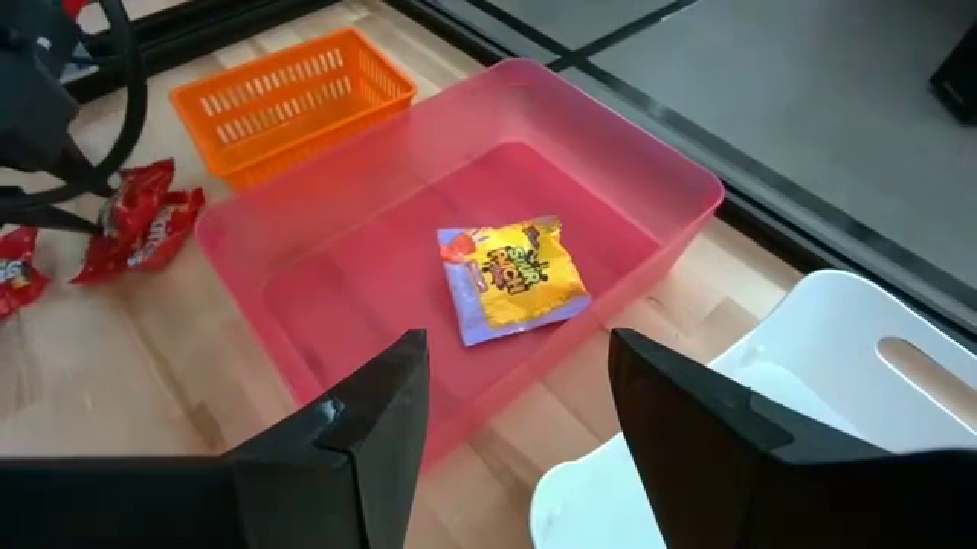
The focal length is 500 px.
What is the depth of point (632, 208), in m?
0.36
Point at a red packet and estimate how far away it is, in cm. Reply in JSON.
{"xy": [171, 227], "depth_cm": 34.6}
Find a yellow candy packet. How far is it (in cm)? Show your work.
Position in the image: (510, 269)
Endpoints: (451, 288), (569, 257)
Size in pixels = √((569 − 451)² + (288 − 257)²) = 122 px
Actual size ≈ 7.8 cm
Distance from the camera = focal length × actual size / size in pixels = 500 × 7.8 / 122 = 32.0 cm
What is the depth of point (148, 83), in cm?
46.7
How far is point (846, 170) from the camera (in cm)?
158.8
